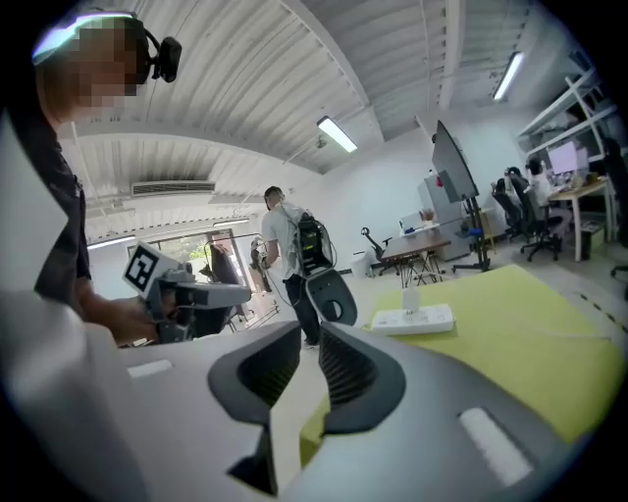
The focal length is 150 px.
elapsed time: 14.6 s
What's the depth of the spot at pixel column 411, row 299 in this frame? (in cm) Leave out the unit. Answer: 36
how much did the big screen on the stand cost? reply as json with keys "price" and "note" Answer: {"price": null, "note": "can't tell the price from the photo"}
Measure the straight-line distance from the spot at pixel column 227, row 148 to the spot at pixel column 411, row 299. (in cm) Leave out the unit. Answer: 247
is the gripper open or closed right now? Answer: open, at least partly
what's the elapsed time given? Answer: 14.6 s
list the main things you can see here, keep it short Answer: people, gripper jaws, yellow tabletop, white power strip, screen on a stand, desks, office chairs, ceiling lights
